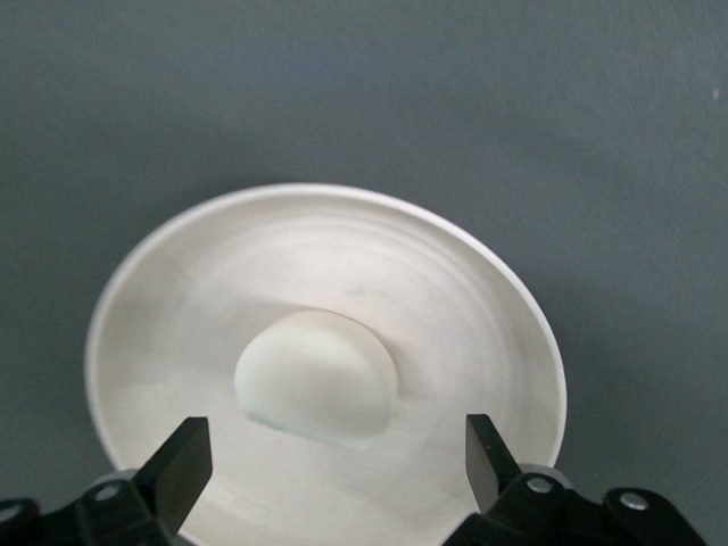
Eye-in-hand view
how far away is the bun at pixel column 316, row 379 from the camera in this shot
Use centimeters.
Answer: Somewhere near 18.8 centimetres.
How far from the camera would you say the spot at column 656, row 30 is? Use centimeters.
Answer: I'd estimate 15.3 centimetres.
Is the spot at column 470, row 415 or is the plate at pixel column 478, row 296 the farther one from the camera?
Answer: Probably the plate at pixel column 478, row 296.
